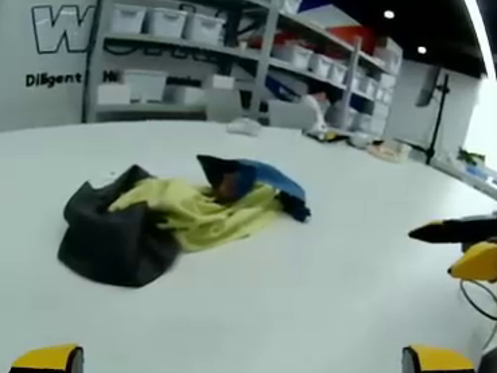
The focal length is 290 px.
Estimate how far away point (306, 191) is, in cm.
58.0
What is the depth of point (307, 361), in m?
0.21
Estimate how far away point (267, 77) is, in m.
3.22
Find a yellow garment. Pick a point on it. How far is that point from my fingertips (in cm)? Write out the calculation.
Where the fingertips would meet: pixel (237, 332), depth ≈ 12.4 cm
Yellow garment: pixel (202, 224), depth ≈ 31.9 cm
Ahead = object depth - fingertip depth = 31.9 - 12.4 = 19.5 cm
Right of the fingertips ≈ -4.2 cm
Down from the fingertips ≈ -4.8 cm
Distance = sqrt(ahead^2 + right^2 + down^2) = sqrt(19.5^2 + (-4.2)^2 + (-4.8)^2) = 20.5 cm
